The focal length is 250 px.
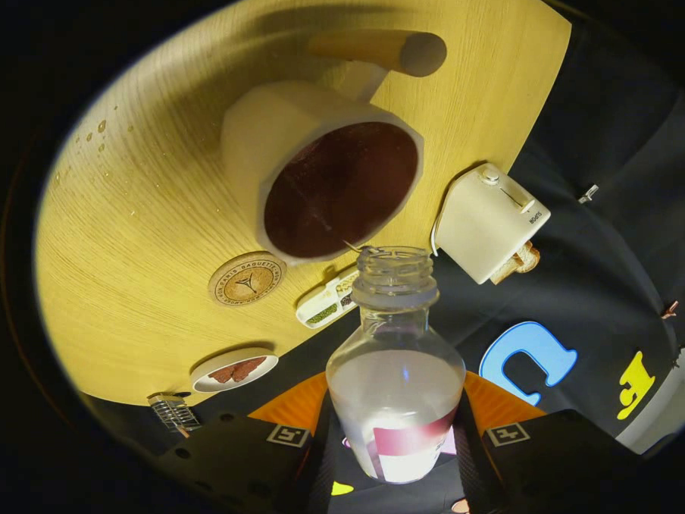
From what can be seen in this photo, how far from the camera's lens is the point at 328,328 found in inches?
26.62

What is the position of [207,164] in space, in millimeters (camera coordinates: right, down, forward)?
(-96, -70, 139)

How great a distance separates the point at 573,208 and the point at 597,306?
1.491ft

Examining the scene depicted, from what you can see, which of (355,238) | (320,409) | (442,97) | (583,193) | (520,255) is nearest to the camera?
(320,409)

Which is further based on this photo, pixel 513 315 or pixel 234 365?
pixel 513 315

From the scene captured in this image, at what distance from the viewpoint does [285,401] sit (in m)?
0.093

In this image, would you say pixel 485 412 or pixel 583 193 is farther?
pixel 583 193

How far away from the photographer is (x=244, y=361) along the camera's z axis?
36.5 cm

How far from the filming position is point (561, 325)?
1.725 ft

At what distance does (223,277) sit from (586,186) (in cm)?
111.4

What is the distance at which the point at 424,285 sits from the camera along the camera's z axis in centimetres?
8.4

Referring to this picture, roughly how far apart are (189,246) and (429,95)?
0.261 metres

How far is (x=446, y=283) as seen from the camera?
0.670m

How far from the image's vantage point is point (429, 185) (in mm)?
339

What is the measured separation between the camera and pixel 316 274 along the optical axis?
1.157 feet

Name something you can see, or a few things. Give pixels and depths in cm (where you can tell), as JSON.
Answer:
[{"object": "bottle", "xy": [395, 376], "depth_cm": 7.9}, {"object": "cup", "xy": [266, 134]}, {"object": "coaster", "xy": [246, 279], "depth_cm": 25.9}]

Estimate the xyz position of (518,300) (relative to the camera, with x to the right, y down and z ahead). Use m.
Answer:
(0.522, 0.152, 0.599)

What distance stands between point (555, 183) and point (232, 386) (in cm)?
125.3
